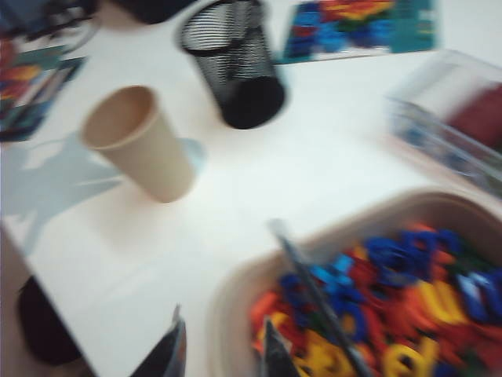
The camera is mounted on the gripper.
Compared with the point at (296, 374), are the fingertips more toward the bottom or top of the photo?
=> top
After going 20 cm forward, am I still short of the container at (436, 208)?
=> nope
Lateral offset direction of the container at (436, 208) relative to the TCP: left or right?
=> right
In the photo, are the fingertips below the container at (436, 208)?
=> yep
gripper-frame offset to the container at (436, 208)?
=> right by 12.2 cm, then down by 4.9 cm, then forward by 12.8 cm
